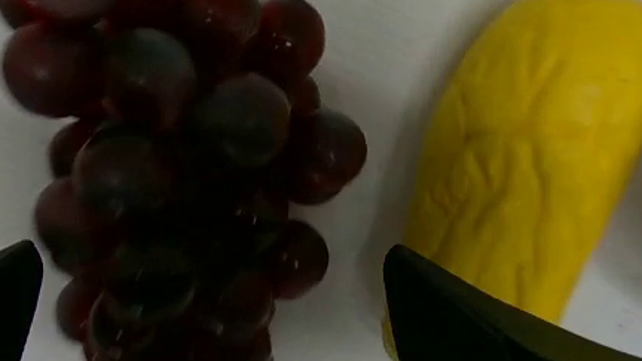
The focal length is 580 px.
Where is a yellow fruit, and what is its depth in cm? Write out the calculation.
Pixel: (532, 150)
Edges: (445, 84), (630, 174)
Size in the image = sqrt((630 - 445)**2 + (174 - 84)**2) = 206 px
Actual size ~ 4.7 cm
Distance = focal length * actual size / size in the image = 580 * 4.7 / 206 = 13.2 cm
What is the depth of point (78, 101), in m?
0.11
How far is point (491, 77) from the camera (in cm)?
13.7
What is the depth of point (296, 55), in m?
0.13
